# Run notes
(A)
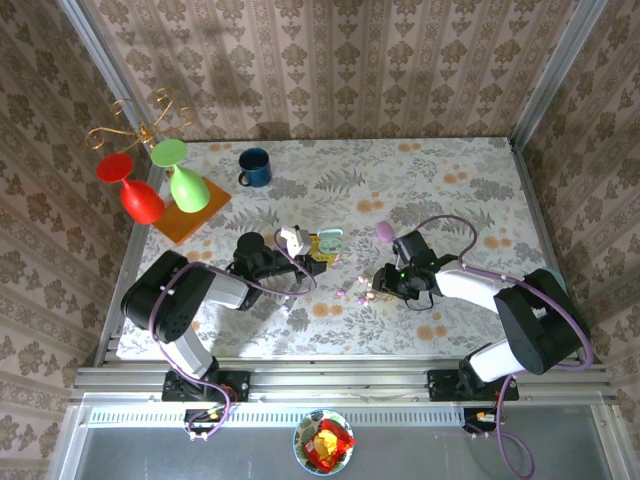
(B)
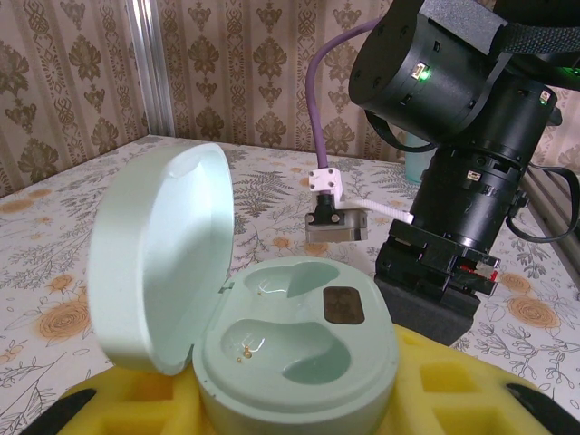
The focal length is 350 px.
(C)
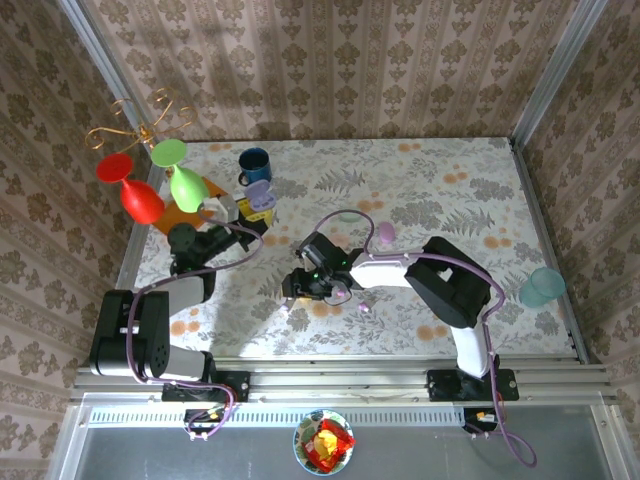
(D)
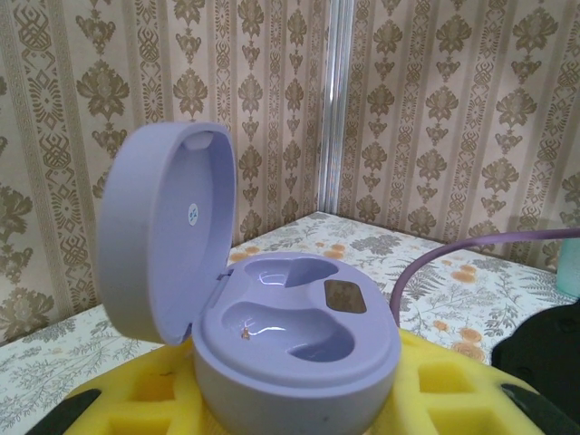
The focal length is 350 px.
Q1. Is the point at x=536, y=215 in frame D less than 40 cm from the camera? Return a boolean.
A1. false

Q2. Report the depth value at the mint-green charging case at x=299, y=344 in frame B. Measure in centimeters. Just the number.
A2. 7.0

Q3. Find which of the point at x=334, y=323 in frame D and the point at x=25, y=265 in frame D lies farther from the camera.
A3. point at x=25, y=265 in frame D

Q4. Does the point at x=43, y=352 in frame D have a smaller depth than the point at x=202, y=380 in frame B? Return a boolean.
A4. false

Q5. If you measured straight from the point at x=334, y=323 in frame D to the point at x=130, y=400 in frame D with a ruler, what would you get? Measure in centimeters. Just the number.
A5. 3.9

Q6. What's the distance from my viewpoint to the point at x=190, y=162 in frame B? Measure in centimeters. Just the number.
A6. 7.5

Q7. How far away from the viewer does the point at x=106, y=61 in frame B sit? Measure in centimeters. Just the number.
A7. 64.2

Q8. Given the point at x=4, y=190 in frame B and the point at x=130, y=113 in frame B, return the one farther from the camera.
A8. point at x=130, y=113 in frame B

